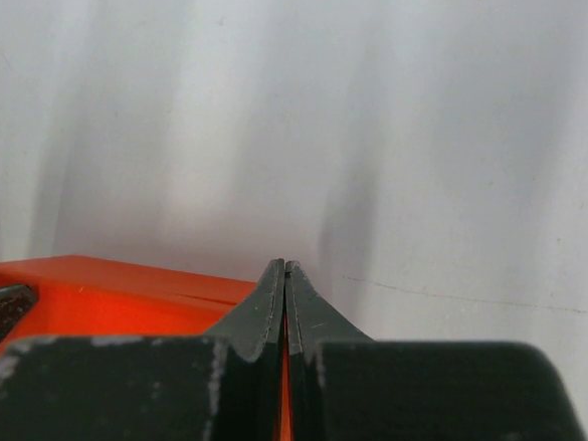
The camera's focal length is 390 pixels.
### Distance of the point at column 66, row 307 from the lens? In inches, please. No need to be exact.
Approximately 6 inches.

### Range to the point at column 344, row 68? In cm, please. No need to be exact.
That's 20 centimetres.

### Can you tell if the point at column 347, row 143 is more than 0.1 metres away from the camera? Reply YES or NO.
YES

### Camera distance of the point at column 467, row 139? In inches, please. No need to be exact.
7 inches or so.

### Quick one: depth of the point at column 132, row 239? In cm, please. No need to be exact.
It's 23 centimetres away.

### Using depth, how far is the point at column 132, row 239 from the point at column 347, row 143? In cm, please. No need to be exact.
Roughly 14 centimetres.

